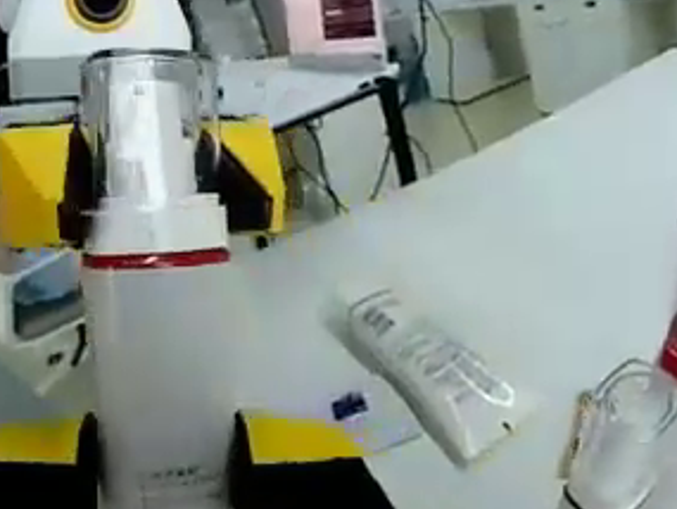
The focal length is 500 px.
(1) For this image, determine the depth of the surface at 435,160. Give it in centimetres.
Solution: 273.8 centimetres, roughly.
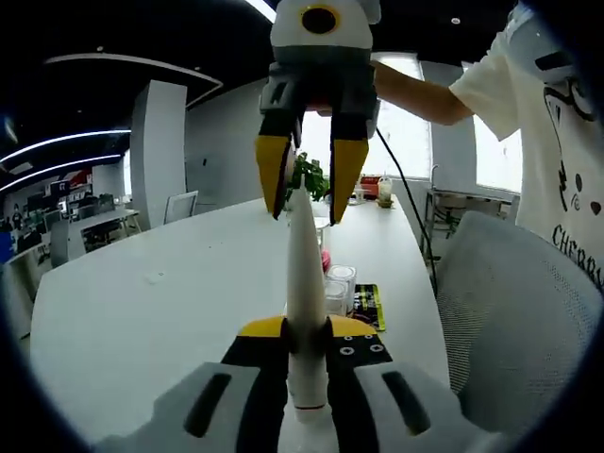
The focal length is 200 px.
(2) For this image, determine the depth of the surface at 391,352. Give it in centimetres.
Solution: 20.2 centimetres, roughly.
